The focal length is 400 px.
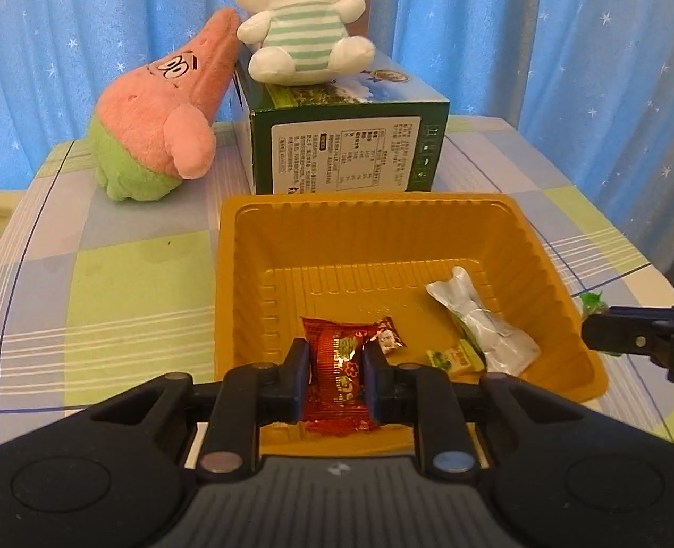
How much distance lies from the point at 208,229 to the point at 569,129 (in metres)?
0.760

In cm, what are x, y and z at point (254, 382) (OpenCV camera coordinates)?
(-2.1, 2.7, 9.6)

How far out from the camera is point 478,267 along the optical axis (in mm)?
382

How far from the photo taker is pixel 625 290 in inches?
15.07

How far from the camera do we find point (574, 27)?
569mm

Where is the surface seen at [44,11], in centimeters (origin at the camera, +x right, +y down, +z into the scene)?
(-57.1, -49.5, 47.8)

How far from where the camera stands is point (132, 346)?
294mm

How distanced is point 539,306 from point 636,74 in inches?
27.65

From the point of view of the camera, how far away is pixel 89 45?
536 mm

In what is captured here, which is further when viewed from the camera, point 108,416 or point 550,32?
point 550,32

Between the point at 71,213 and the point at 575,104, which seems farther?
the point at 575,104

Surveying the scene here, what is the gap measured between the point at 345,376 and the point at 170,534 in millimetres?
103

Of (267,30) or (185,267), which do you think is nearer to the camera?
(267,30)

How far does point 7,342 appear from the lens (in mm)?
268

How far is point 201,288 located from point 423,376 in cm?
28.0

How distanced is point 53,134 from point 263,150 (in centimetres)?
71.6

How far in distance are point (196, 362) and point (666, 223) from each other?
4.011 ft

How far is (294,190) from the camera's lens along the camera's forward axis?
1.267 ft

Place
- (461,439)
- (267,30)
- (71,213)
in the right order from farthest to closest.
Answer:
(71,213), (267,30), (461,439)

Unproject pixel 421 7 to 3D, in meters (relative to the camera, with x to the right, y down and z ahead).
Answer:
(0.152, -0.474, 0.583)

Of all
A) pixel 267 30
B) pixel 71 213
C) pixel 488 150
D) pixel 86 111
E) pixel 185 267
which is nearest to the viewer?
pixel 267 30

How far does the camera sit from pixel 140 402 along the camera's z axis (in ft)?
0.271

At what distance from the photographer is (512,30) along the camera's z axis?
537mm
